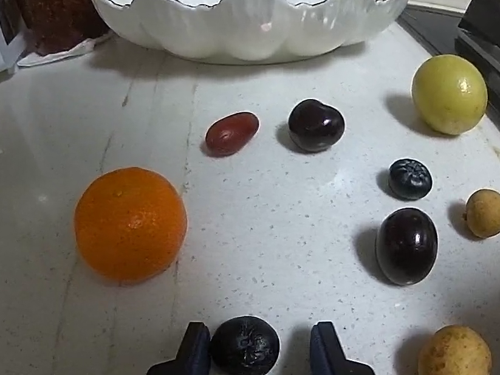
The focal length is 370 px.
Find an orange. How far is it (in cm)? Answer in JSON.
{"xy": [130, 215], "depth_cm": 12.7}
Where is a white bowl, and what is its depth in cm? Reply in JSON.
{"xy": [248, 3], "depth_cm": 17.9}
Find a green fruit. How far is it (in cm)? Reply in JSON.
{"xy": [447, 83], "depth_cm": 17.7}
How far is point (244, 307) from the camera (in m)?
0.14
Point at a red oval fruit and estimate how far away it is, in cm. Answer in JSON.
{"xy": [231, 132], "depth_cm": 18.9}
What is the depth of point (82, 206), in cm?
13.0
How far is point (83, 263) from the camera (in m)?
0.16
